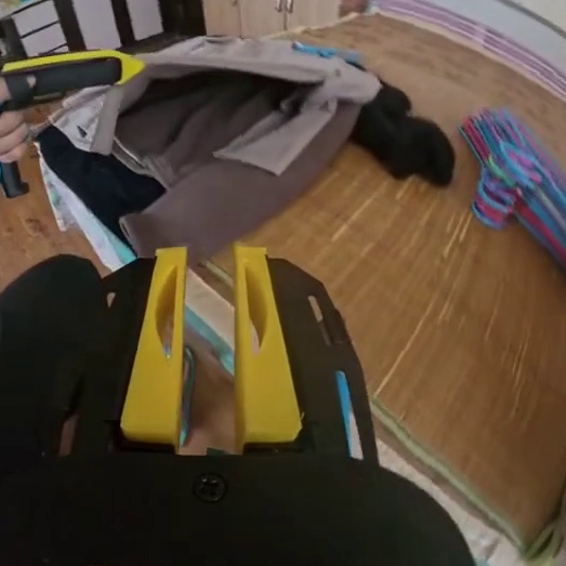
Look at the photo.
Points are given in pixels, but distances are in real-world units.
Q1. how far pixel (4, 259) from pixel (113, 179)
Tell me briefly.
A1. Close to 114.4 centimetres.

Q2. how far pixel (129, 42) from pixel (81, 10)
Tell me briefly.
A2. Close to 67.1 centimetres.

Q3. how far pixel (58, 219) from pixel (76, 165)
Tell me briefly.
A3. Close to 43.2 centimetres.

